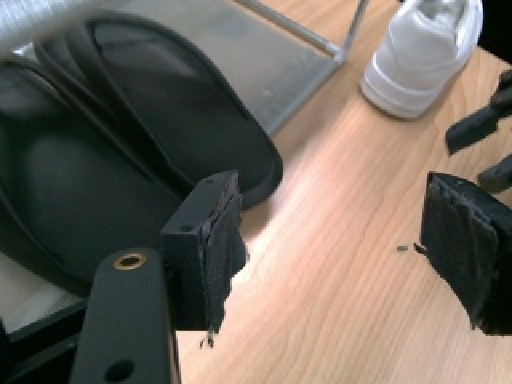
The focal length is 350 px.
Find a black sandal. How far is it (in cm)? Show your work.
Location: (127, 61)
Edge pixels: (85, 23), (266, 195)
Size in the image = √((266 − 85)² + (195 − 23)²) = 250 px
Real size ≈ 20.8 cm
Distance from the camera = focal length × real size ÷ size in the image = 350 × 20.8 ÷ 250 = 29.1 cm
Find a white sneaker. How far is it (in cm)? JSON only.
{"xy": [428, 44], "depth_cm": 31.9}
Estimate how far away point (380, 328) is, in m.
0.27
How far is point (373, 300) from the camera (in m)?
0.28
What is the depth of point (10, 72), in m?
0.28
